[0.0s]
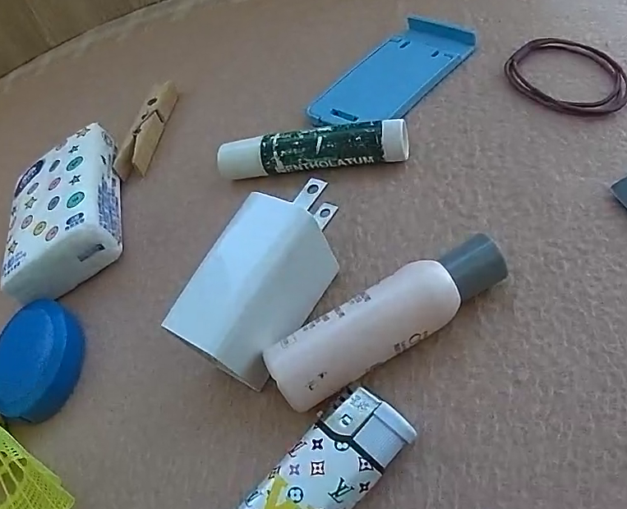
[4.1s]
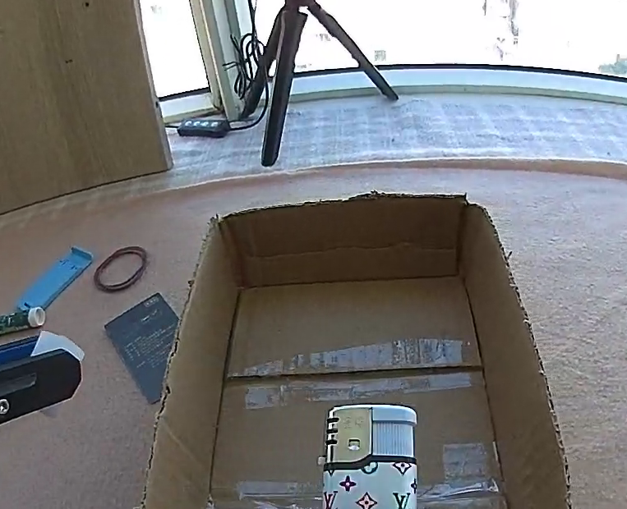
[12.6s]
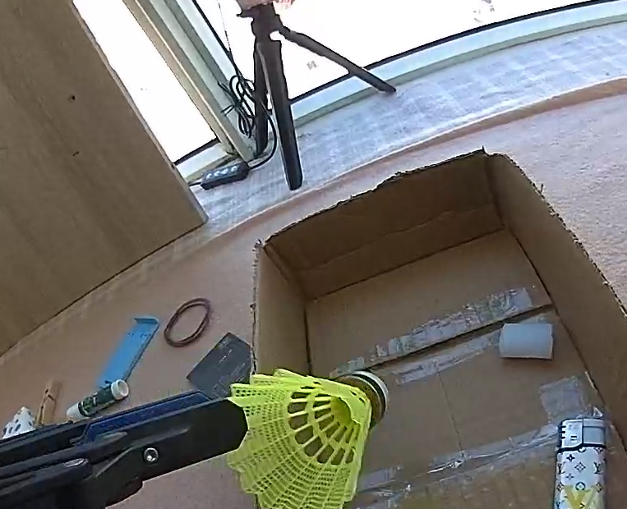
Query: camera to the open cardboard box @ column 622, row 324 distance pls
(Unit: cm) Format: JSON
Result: {"value_cm": 18.5}
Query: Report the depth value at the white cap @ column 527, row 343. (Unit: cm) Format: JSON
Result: {"value_cm": 25.2}
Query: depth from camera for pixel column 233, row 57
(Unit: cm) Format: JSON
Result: {"value_cm": 60.1}
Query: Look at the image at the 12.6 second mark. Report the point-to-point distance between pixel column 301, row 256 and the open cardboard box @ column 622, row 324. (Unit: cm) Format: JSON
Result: {"value_cm": 21.7}
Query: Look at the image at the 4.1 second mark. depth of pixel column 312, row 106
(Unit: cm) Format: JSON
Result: {"value_cm": 61.0}
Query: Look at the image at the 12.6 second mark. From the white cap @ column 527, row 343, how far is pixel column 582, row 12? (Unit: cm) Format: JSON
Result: {"value_cm": 56.8}
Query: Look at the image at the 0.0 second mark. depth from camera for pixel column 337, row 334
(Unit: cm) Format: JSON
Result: {"value_cm": 13.1}
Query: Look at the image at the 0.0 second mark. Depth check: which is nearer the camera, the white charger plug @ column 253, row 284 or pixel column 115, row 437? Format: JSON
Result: {"value": "white charger plug @ column 253, row 284"}
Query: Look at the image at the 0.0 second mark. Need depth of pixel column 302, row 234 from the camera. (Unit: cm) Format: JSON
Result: {"value_cm": 13.8}
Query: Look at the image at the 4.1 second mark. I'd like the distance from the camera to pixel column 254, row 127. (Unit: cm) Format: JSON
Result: {"value_cm": 58.8}
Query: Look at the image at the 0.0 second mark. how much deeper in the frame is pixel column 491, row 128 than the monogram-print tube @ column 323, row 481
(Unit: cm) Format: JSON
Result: {"value_cm": 6.3}
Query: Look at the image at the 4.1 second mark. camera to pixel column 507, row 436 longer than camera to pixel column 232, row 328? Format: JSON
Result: {"value": false}
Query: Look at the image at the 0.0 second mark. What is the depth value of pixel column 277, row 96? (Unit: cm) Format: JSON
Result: {"value_cm": 22.9}
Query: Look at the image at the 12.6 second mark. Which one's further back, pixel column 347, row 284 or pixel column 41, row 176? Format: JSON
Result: {"value": "pixel column 41, row 176"}
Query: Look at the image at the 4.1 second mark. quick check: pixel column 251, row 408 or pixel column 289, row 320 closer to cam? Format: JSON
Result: {"value": "pixel column 251, row 408"}
